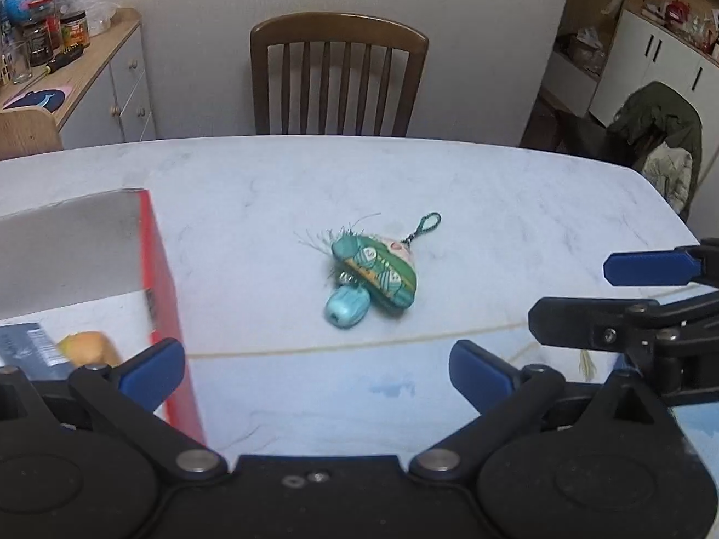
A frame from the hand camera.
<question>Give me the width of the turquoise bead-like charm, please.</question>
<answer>Roughly 3.0 cm.</answer>
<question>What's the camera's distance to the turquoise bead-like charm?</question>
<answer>31.8 cm from the camera.</answer>
